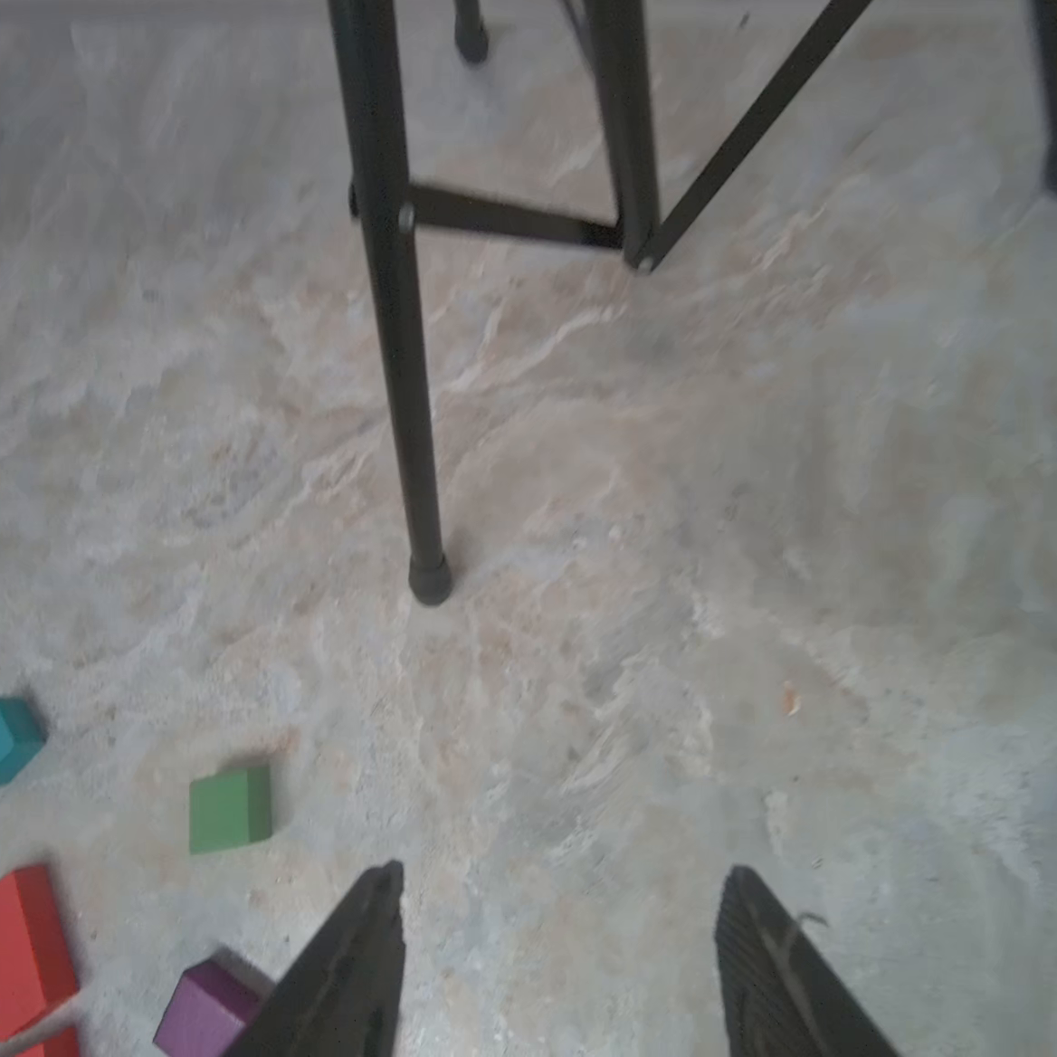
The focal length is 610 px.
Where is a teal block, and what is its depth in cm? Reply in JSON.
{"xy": [4, 737], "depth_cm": 30.8}
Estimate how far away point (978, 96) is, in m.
0.292
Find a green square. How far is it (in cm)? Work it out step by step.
Position in the image: (227, 798)
Opposite edges: (190, 816), (270, 802)
Size in the image = √((270 - 190)² + (816 - 802)²) = 81 px
Real size ≈ 3.6 cm
Depth = focal length · real size / size in the image = 610 · 3.6 / 81 = 27.1 cm
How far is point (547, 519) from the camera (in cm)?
28.6
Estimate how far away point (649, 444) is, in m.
0.284
